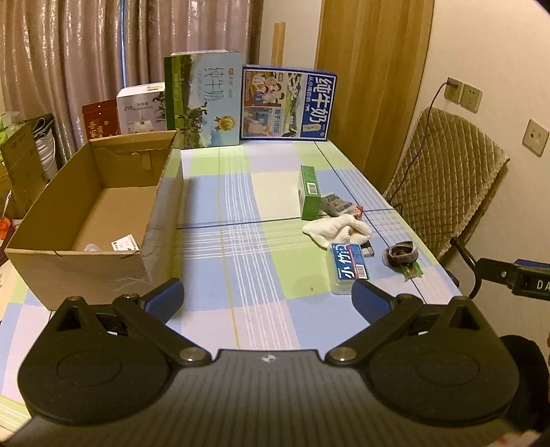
- depth at the cardboard box seen at (93,220): 43.2 cm
- depth at the table seen at (241,241): 43.6 cm
- depth at the white cloth seen at (339,232): 41.9 cm
- depth at the dark pouch seen at (400,254): 38.1 cm
